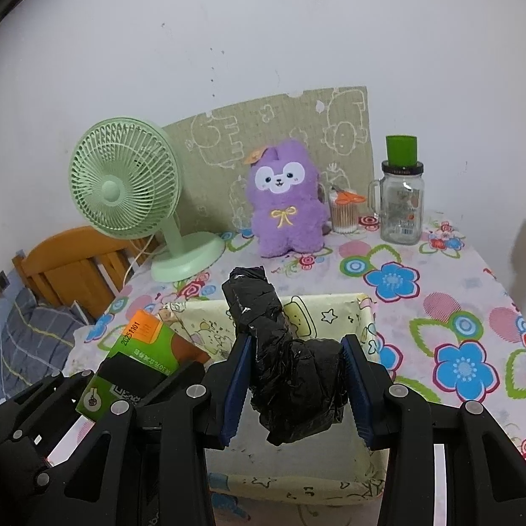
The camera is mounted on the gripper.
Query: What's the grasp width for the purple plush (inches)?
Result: approximately 4.7 in
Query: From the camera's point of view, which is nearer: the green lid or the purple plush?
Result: the green lid
